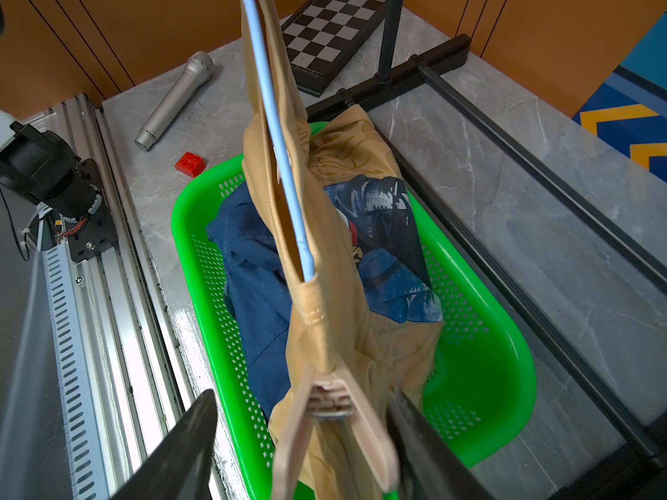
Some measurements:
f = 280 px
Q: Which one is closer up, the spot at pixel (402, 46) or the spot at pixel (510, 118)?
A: The spot at pixel (510, 118).
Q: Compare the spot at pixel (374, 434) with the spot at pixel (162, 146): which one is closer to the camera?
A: The spot at pixel (374, 434).
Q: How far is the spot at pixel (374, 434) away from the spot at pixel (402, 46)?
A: Approx. 70.1 centimetres.
